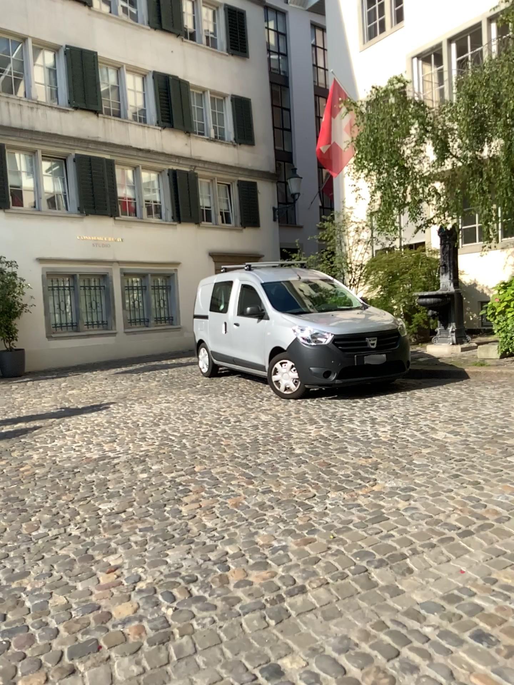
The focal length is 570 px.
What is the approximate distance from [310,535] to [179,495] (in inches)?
45.5

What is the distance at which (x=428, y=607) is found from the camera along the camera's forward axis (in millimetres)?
2387

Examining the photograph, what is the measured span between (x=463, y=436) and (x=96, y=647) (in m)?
3.32

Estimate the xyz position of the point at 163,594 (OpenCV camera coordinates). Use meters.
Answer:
(-0.44, 1.18, 2.66)

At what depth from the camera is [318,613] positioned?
2.42 m

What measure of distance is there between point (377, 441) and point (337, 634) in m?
2.56

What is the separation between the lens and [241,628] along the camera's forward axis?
2.37m

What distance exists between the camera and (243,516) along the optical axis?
3463 mm

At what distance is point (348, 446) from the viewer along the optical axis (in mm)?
4660

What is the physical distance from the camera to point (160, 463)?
473 centimetres

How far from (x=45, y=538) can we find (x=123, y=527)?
452mm

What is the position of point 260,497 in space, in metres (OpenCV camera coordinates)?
(0.01, 1.03, 3.75)

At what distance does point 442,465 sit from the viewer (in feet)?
13.1

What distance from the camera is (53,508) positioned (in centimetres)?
384

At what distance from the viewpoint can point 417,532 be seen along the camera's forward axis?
10.0 ft

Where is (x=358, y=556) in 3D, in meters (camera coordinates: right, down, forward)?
(0.51, 1.08, 2.86)
